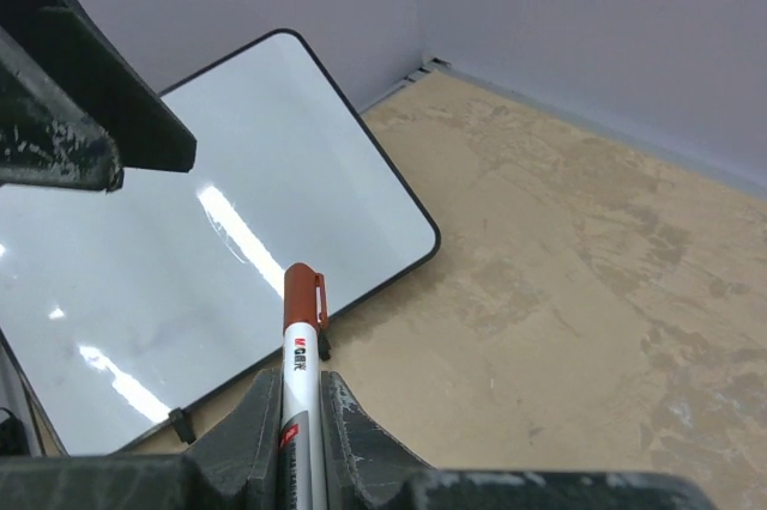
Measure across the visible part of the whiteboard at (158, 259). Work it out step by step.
Physical size ≈ 41.2 cm
Edge pixels: (6, 346), (373, 139)
Apparent size = √((373 − 6)² + (346 − 139)²) = 421 px
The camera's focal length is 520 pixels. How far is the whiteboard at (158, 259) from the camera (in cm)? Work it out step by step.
Distance from the camera = focal length × physical size / apparent size = 520 × 41.2 / 421 = 50.9 cm
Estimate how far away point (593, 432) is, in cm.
40.2
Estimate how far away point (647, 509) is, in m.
0.034
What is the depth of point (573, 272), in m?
0.497
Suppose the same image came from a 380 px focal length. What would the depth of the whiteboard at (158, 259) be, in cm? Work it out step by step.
Distance from the camera = focal length × physical size / apparent size = 380 × 41.2 / 421 = 37.2 cm
